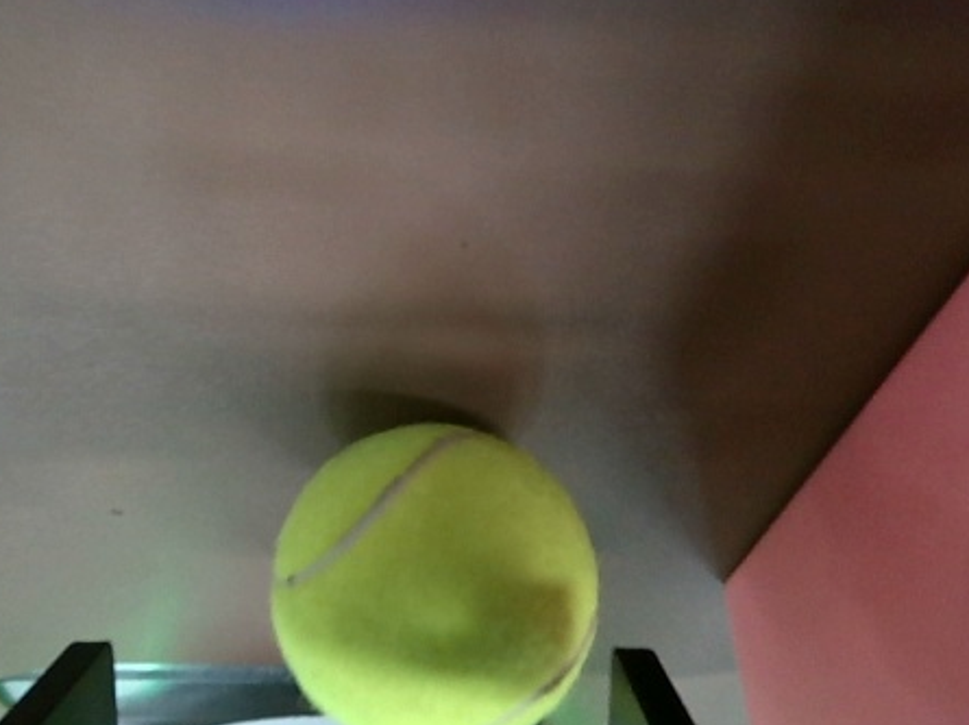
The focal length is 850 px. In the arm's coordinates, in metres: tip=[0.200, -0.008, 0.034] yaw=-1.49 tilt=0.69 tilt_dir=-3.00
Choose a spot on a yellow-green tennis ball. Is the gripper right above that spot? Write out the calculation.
Yellow-green tennis ball: pixel (436, 578)
Where the gripper would land: (367, 471)
Gap right in the image ≈ 0.013 m
Gap up in the image ≈ 0.025 m, after correcting for the viewing angle (in raw pixels, the point is below the landing spot)
Image right, in the arm's axes = (cos(yaw), sin(yaw)) = (cos(-1.49), sin(-1.49)) = (0.081, -0.997)
Image up, in the arm's axes = (-sin(yaw), cos(yaw)) = (0.997, 0.081)
Move = gap right * image right + gap up * image up = 0.013 * (0.081, -0.997) + 0.025 * (0.997, 0.081) = (0.026, -0.011) m
Goal = tip + move = (0.200, -0.008) + (0.026, -0.011) = (0.226, -0.019) m
Length of the move = sqrt(0.026^2 + (-0.011)^2) = 0.028 m
Lined up (within 0.02 m)? 0.028 >= 0.02, so no
